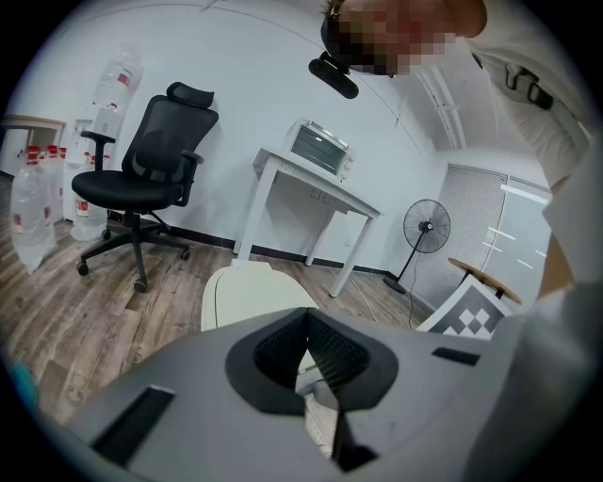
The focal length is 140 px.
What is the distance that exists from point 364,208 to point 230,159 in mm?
1015

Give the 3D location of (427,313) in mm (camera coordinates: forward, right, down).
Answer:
(1436, 1692, 1021)

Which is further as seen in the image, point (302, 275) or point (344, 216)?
point (344, 216)

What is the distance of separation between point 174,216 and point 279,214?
0.870 metres

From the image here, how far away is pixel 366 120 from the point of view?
117.9cm

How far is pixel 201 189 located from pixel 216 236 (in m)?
0.397

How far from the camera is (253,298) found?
0.819 feet

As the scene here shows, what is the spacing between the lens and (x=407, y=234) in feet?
5.810

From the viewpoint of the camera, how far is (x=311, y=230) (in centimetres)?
141.7

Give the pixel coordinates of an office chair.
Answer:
(141, 170)

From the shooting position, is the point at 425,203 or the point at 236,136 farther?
the point at 425,203

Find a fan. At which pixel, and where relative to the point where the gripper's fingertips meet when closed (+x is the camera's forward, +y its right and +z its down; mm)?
(426, 227), offset (1546, 1753, -213)

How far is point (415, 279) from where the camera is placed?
6.589 ft

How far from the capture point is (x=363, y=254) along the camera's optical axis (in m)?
1.909

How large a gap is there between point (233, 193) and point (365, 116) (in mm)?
1534

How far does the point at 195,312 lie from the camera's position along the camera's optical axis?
19.77 inches

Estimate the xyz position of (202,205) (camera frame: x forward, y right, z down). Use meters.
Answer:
(0.953, -0.784, -0.255)

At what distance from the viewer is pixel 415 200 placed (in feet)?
6.550

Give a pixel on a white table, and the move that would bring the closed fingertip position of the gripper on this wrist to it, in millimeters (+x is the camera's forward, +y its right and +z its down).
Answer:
[312,184], offset (549, 36, -317)

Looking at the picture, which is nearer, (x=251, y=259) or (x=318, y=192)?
(x=318, y=192)
